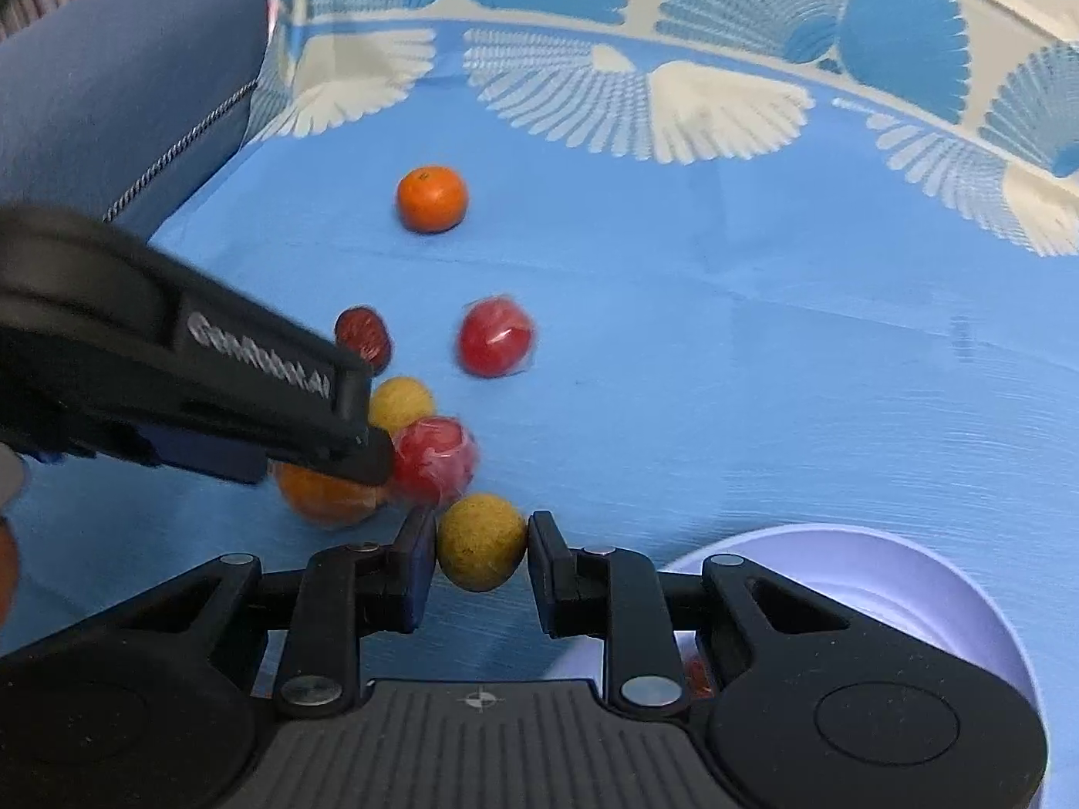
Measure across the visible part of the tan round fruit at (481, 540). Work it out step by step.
Physical size ≈ 2.4 cm
Edge pixels: (481, 493), (481, 591)
Size in pixels = 591 - 493 = 98 px
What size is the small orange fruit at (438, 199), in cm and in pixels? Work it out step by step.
Physical size ≈ 3.8 cm
Edge pixels: (396, 199), (467, 199)
Size in pixels = 467 - 396 = 71 px
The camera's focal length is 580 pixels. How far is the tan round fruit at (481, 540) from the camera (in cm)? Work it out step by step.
Depth = focal length × physical size / size in pixels = 580 × 2.4 / 98 = 14.2 cm
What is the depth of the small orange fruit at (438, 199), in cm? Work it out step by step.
Depth = focal length × physical size / size in pixels = 580 × 3.8 / 71 = 31.0 cm
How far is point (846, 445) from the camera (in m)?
0.21
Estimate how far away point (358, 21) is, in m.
0.41
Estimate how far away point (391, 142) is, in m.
0.37
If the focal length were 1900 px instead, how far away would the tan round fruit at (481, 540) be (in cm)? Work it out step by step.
Depth = focal length × physical size / size in pixels = 1900 × 2.4 / 98 = 46.5 cm
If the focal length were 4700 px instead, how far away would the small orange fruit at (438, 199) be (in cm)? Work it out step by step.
Depth = focal length × physical size / size in pixels = 4700 × 3.8 / 71 = 251.5 cm
